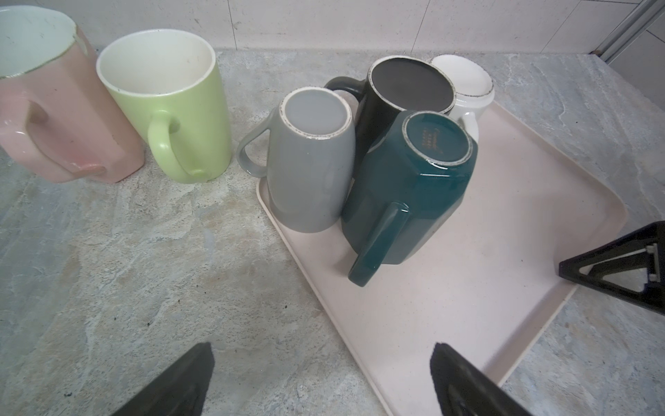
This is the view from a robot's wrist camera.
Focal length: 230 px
If you nudge a selection box from the dark green mug near <419, 162> to the pink mug near <68, 133> on this image using arrow keys, do you press left or right?
A: left
B: right
A
A scan reads the image's pixels row by row starting from the top. Which does it reach first, the white mug near <472, 80> or the dark green mug near <419, 162>?
A: the white mug
B: the dark green mug
A
Sweeping your eyes across the image from left to right, which do you reach first, the dark green mug near <419, 162> or the pink mug near <68, 133>?
A: the dark green mug
B: the pink mug
B
In a depth visualization where nearer surfaces are drawn brighter, which would appear brighter, the white mug near <472, 80> or the dark green mug near <419, 162>?
A: the white mug
B: the dark green mug
B
Would the white mug near <472, 80> sit on the left once the photo is rotated through 180 degrees?
A: no
B: yes
B
In top-left-origin pixel coordinates, would checking whether the y of the dark green mug near <419, 162> is below the y of the white mug near <472, 80> numerically return true?
A: no
B: yes
A
